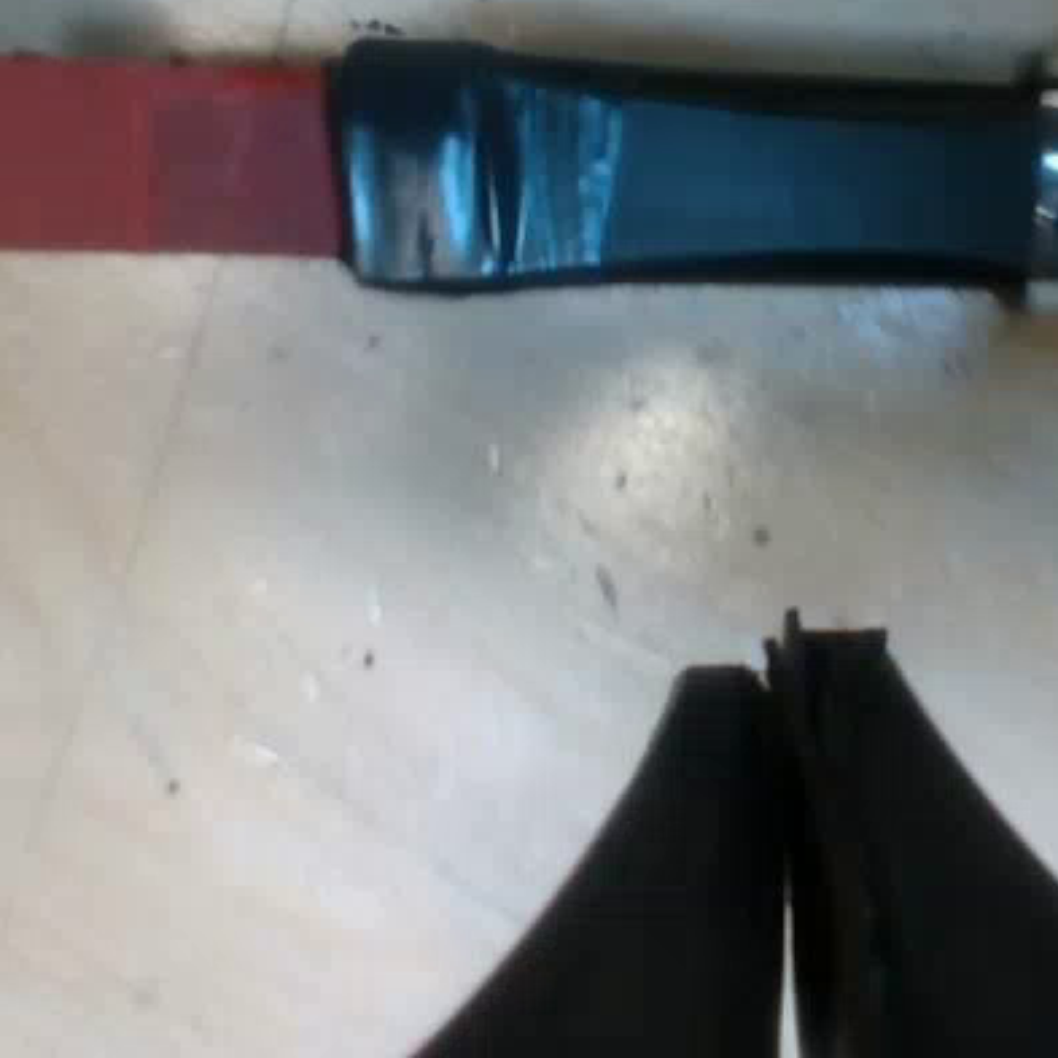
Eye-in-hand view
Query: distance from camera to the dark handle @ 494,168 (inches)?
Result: Roughly 6.6 inches.
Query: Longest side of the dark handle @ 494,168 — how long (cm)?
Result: That's around 7.0 centimetres.
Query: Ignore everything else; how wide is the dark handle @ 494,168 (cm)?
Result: I'd say 2.1 centimetres.
